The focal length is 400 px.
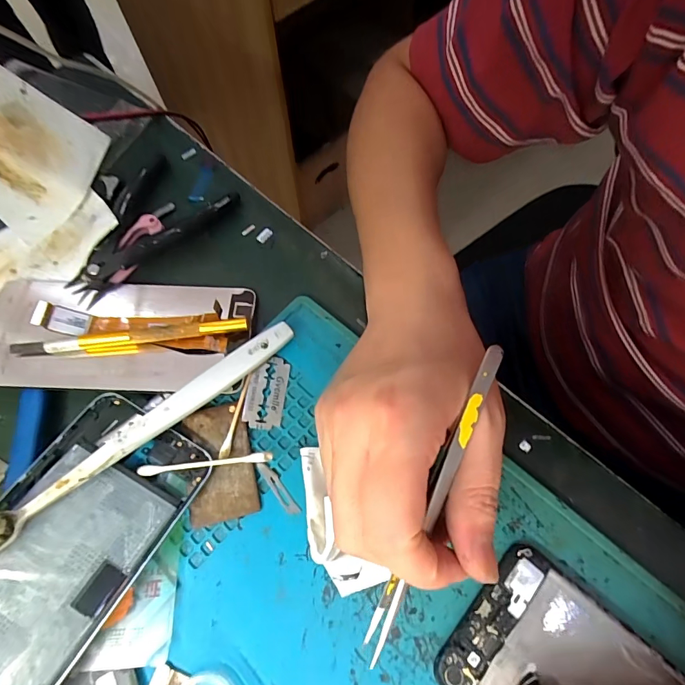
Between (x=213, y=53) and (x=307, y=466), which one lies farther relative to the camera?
(x=213, y=53)

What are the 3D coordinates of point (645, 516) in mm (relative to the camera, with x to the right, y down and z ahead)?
(155, 89, 209)

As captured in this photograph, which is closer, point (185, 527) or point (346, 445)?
point (346, 445)

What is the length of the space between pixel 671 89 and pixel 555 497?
215 millimetres

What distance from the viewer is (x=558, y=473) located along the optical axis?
21.7 centimetres

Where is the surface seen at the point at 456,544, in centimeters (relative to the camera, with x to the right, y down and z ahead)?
(4.3, 7.7, 15.4)

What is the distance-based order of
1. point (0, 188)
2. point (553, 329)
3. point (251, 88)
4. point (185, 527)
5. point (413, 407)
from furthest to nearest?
point (251, 88) > point (553, 329) > point (0, 188) > point (185, 527) > point (413, 407)

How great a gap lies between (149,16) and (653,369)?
1.069 meters

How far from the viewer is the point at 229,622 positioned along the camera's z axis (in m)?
0.192

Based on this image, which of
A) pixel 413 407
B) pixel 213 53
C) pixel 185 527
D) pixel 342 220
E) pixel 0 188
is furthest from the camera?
pixel 342 220

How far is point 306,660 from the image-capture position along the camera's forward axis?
18.7 cm

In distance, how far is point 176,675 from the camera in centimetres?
18.4

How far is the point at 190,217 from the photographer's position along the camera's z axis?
0.928 feet

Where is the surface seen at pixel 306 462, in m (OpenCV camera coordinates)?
(-0.019, 0.064, 0.213)

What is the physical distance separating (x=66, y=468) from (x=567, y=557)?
258 millimetres

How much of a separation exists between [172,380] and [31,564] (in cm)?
10.3

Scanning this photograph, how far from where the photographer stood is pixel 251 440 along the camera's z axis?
0.736 ft

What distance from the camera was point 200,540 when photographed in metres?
0.207

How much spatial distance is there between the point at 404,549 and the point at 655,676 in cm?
14.2

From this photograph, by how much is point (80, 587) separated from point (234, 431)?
96 mm

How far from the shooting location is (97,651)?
0.183 metres

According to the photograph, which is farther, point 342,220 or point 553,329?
point 342,220

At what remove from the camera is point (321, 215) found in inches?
48.91
